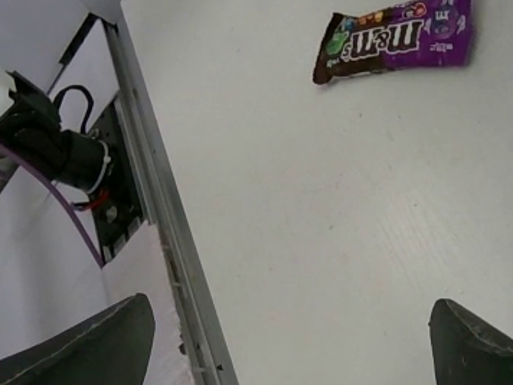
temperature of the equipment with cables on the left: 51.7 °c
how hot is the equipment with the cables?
51.7 °c
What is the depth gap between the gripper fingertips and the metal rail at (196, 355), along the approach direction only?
156 mm
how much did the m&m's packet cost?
i can't tell the price from the photo.
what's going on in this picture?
a packet of m&m's lies on a pale tabletop edged by a metal rail, with some black equipment and cables off to the left and dark gripper fingers at the bottom corners.
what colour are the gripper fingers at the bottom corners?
black or dark grey
